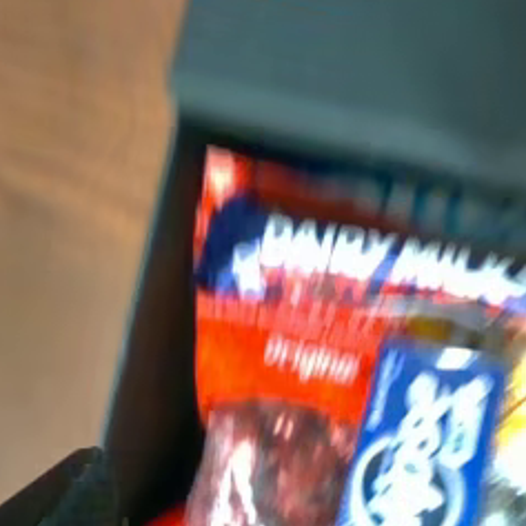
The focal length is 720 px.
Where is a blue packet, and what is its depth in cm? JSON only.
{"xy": [436, 389], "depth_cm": 20.2}
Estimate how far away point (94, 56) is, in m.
0.319
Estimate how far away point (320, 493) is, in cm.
22.7
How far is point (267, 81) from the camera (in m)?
0.208
